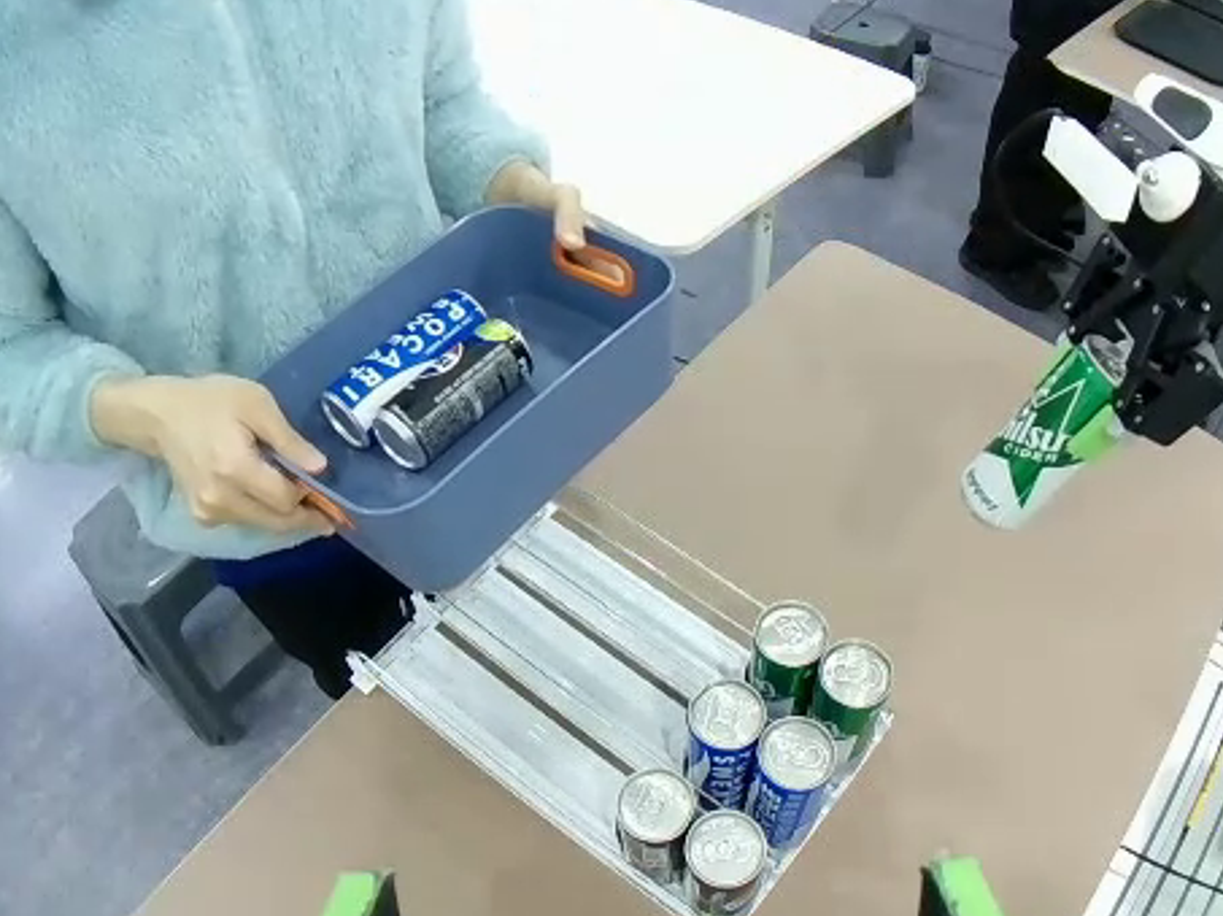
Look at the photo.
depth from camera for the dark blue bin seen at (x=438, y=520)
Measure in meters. 0.583 meters
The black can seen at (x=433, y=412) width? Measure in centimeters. 4.7 centimeters
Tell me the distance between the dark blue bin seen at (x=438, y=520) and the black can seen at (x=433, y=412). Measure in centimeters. 8.8 centimeters
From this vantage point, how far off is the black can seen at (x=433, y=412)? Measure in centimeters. 62.6 centimeters
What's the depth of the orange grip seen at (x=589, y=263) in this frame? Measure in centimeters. 69.8 centimeters
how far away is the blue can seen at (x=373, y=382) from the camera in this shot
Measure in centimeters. 64.6 centimeters
